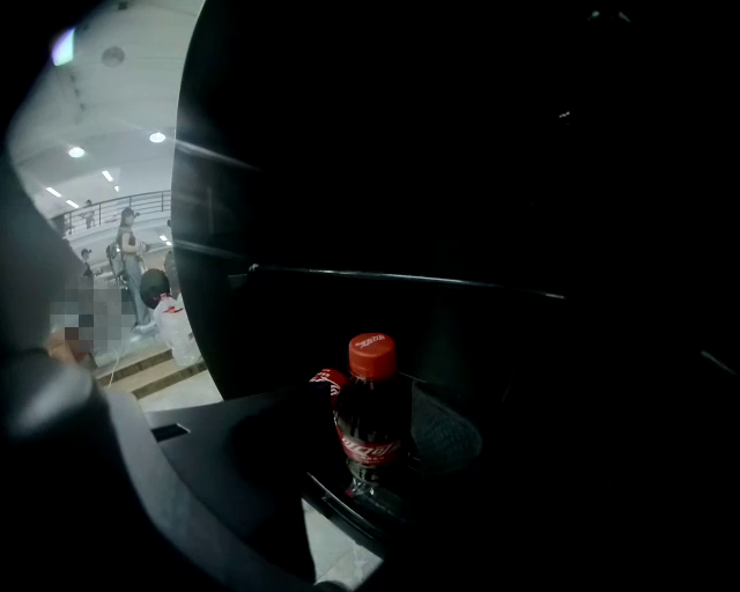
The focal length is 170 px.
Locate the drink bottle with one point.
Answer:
(370,422)

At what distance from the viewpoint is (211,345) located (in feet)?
0.498
